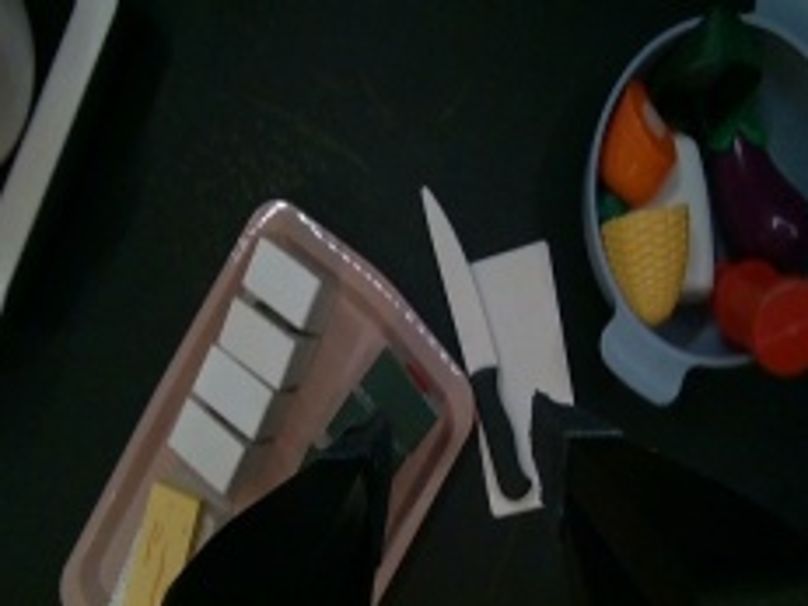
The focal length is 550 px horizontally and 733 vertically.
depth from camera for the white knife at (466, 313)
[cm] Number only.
29.6
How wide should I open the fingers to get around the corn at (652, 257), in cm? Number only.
3.0
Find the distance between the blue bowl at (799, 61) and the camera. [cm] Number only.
24.4
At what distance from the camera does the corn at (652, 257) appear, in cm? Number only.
23.4
